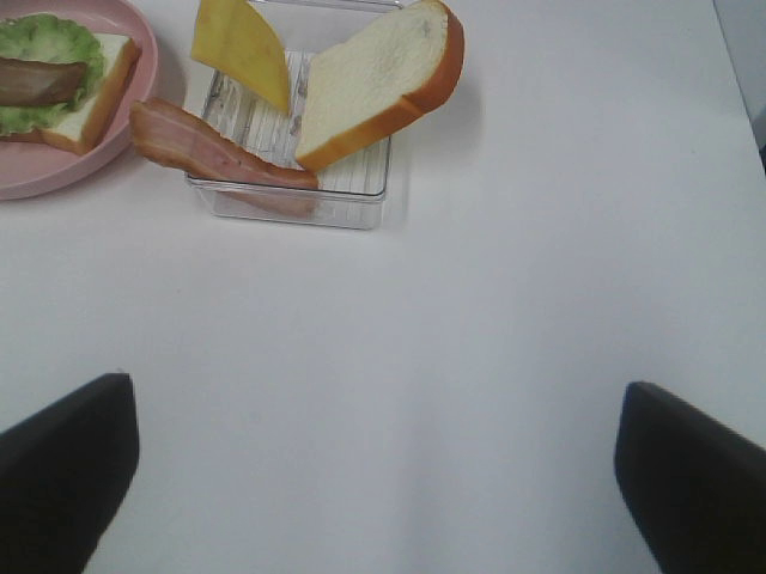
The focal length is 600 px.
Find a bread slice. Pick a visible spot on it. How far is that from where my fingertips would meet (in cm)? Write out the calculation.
Where the fingertips would meet: pixel (383, 421), depth: about 12.0 cm
Bread slice: pixel (374, 83), depth: about 40.0 cm
Ahead = object depth - fingertip depth = 40.0 - 12.0 = 28.0 cm
Right of the fingertips: about -0.6 cm
Down from the fingertips: about -15.3 cm
Distance = sqrt(ahead^2 + right^2 + down^2) = sqrt(28.0^2 + (-0.6)^2 + (-15.3)^2) = 31.9 cm
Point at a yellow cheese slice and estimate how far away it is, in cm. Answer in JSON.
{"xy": [235, 41], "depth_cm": 43.8}
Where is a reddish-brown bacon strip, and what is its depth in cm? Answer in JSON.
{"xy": [171, 136], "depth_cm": 37.6}
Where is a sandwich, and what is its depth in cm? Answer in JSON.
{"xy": [65, 86], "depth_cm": 42.9}
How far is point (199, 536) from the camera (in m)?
0.331
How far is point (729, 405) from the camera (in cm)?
36.7
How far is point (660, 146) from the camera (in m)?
0.461
